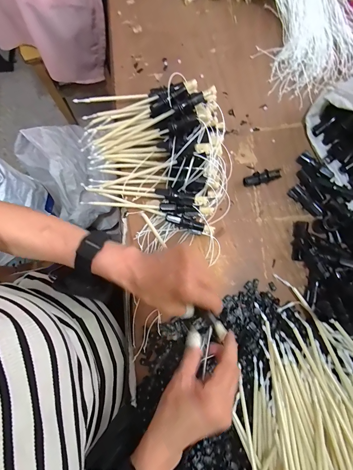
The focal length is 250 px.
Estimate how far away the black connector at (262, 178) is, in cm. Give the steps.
Edges: (242, 181), (280, 173)
Physical size ≈ 7.0 cm
Size in the image = √((280 - 242)² + (181 - 173)²) = 39 px
Depth = focal length × physical size / size in the image = 250 × 7.0 / 39 = 44.9 cm
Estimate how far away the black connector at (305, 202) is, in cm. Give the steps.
Edges: (291, 187), (322, 216)
Physical size ≈ 7.3 cm
Size in the image = √((322 - 291)² + (216 - 187)²) = 42 px
Depth = focal length × physical size / size in the image = 250 × 7.3 / 42 = 43.5 cm
